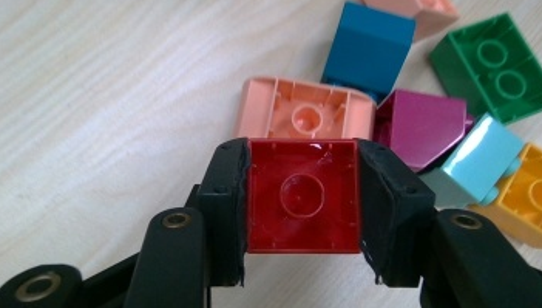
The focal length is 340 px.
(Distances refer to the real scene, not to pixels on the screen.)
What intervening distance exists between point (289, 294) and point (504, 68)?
0.144 m

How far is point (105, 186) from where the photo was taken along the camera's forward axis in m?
0.156

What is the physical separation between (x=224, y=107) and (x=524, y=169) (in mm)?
136

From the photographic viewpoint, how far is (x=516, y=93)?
14.6 cm

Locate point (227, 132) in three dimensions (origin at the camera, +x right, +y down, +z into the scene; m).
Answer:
(-0.021, -0.011, 0.163)

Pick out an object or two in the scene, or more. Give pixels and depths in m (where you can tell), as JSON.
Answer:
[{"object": "red brick", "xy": [301, 203]}, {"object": "table", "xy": [84, 81], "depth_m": 0.168}]

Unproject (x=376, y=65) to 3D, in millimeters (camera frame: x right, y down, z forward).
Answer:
(46, -38, 146)

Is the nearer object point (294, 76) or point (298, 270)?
point (298, 270)

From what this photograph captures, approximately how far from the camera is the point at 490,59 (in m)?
0.154

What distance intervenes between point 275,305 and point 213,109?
9.5 centimetres

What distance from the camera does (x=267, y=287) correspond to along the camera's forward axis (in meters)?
0.146

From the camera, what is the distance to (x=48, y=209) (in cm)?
15.3

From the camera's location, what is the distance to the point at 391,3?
0.148m

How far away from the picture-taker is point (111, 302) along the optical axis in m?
0.065

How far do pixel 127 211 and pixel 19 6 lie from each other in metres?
0.128

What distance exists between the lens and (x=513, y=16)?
17.9cm

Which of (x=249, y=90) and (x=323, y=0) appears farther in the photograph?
(x=323, y=0)
